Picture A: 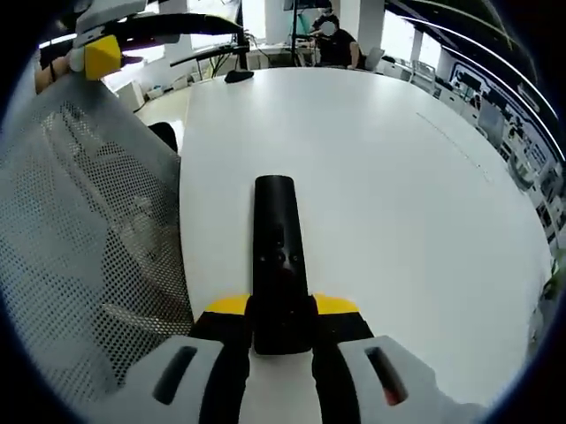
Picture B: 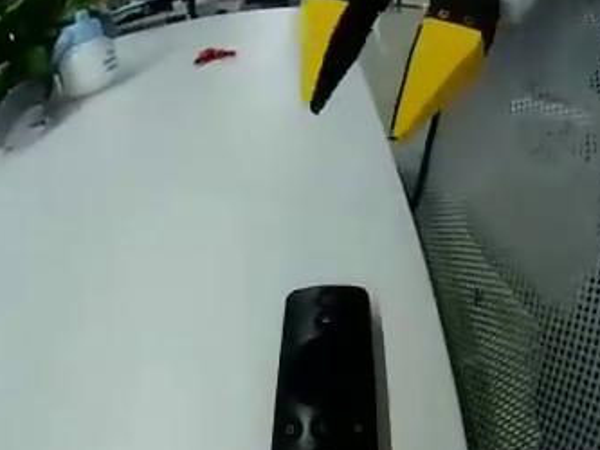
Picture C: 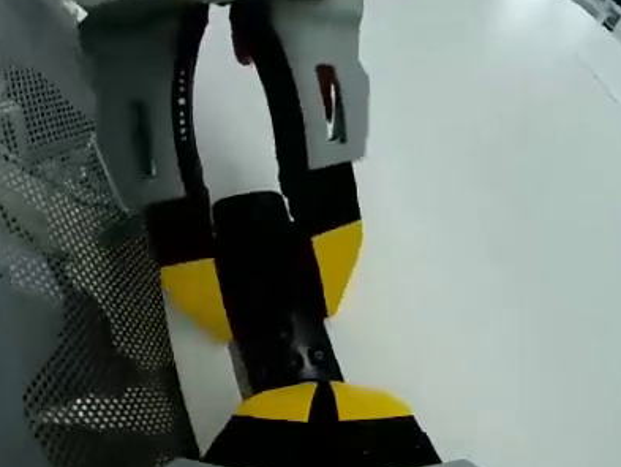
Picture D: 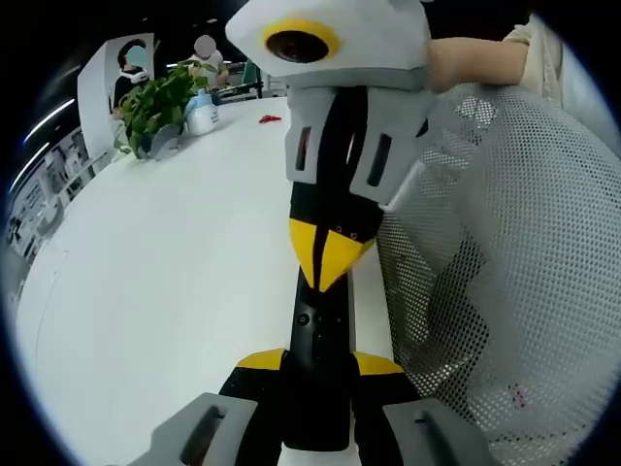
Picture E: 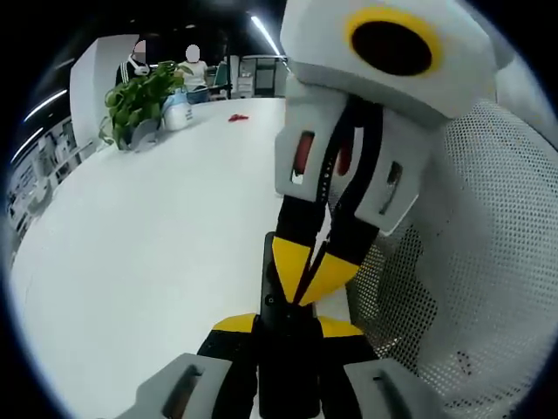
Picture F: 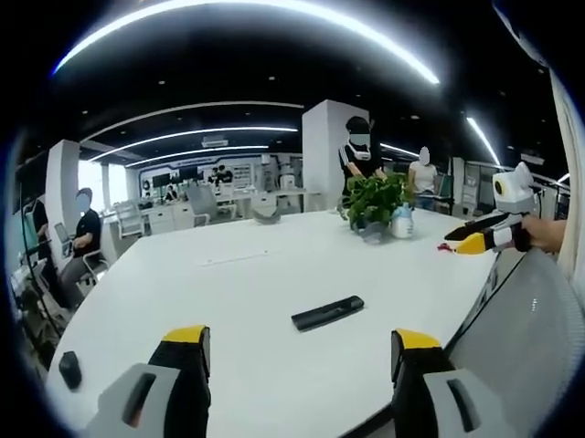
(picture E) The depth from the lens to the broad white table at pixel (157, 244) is 17 centimetres.
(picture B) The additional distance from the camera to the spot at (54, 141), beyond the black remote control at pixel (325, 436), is 30 centimetres.
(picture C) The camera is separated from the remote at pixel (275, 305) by 14 centimetres.
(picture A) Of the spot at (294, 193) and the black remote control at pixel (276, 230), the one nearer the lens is the black remote control at pixel (276, 230).
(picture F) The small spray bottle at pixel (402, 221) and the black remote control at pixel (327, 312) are 59 centimetres apart.
